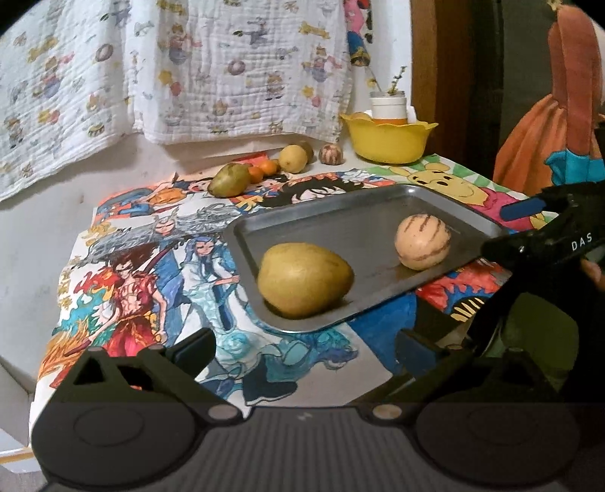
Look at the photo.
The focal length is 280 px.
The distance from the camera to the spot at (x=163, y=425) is 1.9 in.
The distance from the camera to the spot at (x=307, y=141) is 24.1 in.
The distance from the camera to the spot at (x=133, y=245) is 12.1 in.
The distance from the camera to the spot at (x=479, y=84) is 22.6 in.
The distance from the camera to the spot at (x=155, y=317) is 8.6 in.
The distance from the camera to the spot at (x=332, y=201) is 14.7 in.
